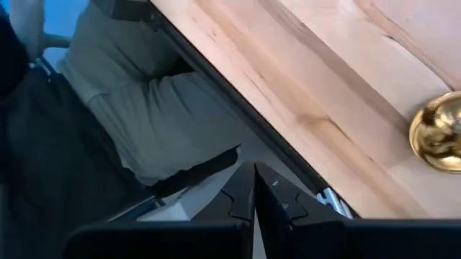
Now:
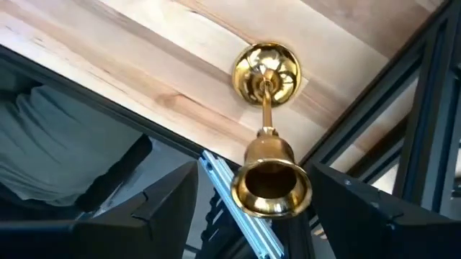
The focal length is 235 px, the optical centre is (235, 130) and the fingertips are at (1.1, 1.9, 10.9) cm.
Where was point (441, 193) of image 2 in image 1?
out of view
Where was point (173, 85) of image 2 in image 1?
[327, 110]
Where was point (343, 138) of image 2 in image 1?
out of view
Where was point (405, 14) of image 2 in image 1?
out of view
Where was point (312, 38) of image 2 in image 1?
out of view
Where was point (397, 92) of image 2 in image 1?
out of view
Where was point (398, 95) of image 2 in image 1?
out of view
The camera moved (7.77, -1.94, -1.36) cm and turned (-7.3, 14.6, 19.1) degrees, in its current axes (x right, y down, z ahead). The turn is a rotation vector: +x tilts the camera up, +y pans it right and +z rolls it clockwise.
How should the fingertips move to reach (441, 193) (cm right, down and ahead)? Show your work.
In image 1: out of view, so can't triangulate
Estimated depth: about 12.6 cm
Right of the camera: about 11.2 cm
Down from the camera: about 3.4 cm
Offset = (right, down, depth) - fingertips = (11.2, 3.4, 12.6) - (1.1, 1.9, 10.9) = (10.1, 1.5, 1.7) cm
Would the fingertips close on that exact spot? no
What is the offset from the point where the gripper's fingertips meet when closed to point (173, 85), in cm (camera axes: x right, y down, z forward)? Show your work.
In image 1: (327, 110)
Lens distortion: small
Corrected for the turn = (327, 110) rotated by (7.3, -14.6, -19.1) degrees = (250, 63)
Shift in x = 250 - 173 = 77 px
Pixels from centre = 250 - 235 = 15 px
Depth = (focal length * move right - pixels from centre * move ahead) / shift = (235 * 7.77 - 15 * (-1.36)) / 77 = (1825.95 - (-20.4)) / 77 = 1846.35 / 77 = 24.0 cm
Right of the camera = (x - centre x) * depth / focal length = (173 - 235) * 24.0 / 235 = -6.3 cm
Down from the camera = (y - centre y) * depth / focal length = (85 - 130) * 24.0 / 235 = -4.6 cm
Offset = (right, down, depth) - fingertips = (-6.3, -4.6, 24.0) - (1.1, 1.9, 10.9) = (-7.4, -6.5, 13.1) cm
Would the fingertips close on that exact spot? no
